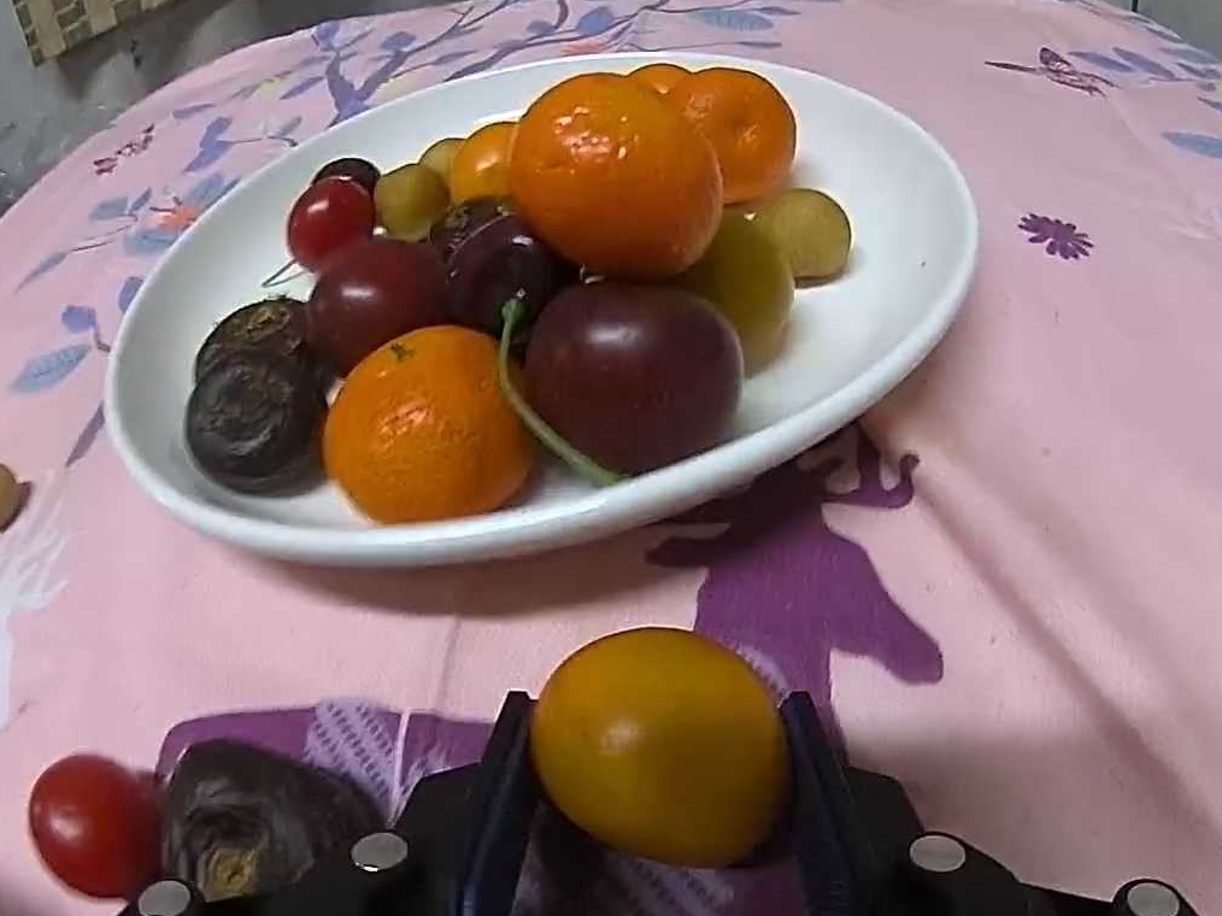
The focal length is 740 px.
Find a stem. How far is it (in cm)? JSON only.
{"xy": [559, 447], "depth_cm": 13.0}
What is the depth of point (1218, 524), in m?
0.14
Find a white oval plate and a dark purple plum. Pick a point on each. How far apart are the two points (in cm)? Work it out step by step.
White oval plate: pixel (861, 147), depth ≈ 21.5 cm
Dark purple plum: pixel (633, 370), depth ≈ 12.5 cm
Gap in the image plane ≈ 12.0 cm
Depth gap = 21.5 − 12.5 = 9.0 cm
Distance = √(gap in the image plane² + depth gap²) = √(12.0² + 9.0²) = 15.0 cm
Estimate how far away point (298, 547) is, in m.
0.12
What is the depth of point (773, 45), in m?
0.33
